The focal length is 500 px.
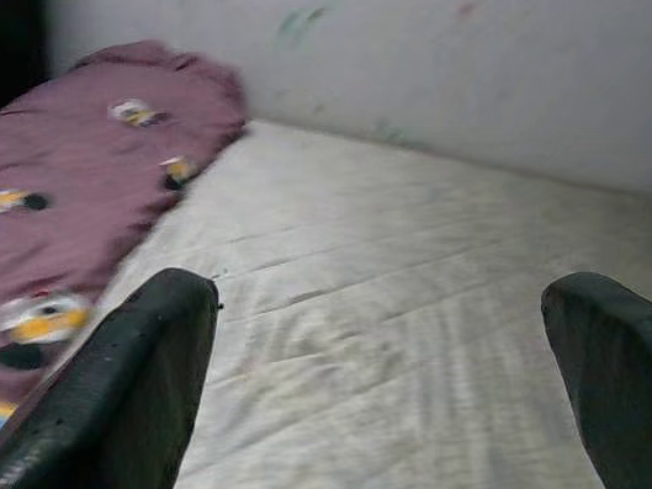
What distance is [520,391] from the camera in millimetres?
617

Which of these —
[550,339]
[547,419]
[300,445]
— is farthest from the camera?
[547,419]

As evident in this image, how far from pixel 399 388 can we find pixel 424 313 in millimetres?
165

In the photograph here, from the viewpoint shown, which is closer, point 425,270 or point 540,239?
point 425,270

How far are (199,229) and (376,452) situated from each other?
0.48m

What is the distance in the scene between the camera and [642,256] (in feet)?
3.30

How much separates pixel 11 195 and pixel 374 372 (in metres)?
0.62

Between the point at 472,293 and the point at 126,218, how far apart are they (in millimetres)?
553

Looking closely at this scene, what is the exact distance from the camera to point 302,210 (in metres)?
0.95

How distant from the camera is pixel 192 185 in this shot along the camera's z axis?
3.186 feet

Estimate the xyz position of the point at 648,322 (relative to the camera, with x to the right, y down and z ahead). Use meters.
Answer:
(0.048, 0.012, 0.073)

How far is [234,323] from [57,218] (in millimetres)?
332

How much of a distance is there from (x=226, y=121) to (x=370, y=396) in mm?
823

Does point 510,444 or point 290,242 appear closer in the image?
point 510,444

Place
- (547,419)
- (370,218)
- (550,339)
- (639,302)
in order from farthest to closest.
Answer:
(370,218) → (547,419) → (550,339) → (639,302)

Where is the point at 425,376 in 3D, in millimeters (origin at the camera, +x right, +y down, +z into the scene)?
(123, 163, 614)

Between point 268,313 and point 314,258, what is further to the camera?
point 314,258

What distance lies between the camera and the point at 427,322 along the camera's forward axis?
0.71 metres

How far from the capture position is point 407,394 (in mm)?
582

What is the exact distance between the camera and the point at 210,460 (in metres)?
0.47

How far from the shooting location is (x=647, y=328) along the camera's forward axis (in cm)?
7.2

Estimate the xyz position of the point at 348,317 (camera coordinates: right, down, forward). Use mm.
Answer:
(31, 101, 693)

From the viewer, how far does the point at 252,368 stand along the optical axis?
22.88 inches
